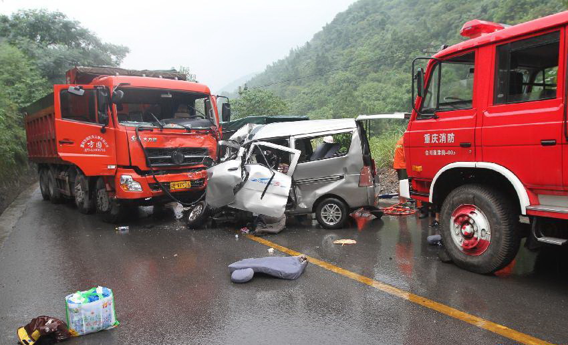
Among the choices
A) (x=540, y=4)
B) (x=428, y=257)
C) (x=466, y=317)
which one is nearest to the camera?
(x=466, y=317)

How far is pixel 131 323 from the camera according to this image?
356 cm

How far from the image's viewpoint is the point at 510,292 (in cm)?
393

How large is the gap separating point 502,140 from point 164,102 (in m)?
6.24

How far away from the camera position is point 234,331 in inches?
132

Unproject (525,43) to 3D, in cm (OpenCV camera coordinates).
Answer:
(243, -129, 397)

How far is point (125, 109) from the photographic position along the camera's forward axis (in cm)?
741

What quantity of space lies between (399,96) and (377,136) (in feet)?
66.6

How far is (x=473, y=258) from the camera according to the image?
446cm

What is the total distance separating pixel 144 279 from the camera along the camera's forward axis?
4.72 metres

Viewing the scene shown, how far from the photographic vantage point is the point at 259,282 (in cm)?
450

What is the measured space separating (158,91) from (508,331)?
22.9ft

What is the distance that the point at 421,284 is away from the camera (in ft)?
13.9

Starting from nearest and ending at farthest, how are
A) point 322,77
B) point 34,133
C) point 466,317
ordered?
point 466,317 < point 34,133 < point 322,77

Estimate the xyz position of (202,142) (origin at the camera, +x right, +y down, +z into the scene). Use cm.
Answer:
(-165, -60, 799)

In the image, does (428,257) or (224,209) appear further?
(224,209)

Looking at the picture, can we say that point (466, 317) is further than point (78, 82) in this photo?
No

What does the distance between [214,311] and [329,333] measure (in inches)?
45.5

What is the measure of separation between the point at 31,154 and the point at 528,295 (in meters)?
13.1

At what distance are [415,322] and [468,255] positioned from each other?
156 centimetres

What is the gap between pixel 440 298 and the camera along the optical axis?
3.85 metres

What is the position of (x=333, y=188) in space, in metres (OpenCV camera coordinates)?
(0.85, 0.27, 6.84)

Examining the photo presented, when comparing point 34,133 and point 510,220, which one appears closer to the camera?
point 510,220
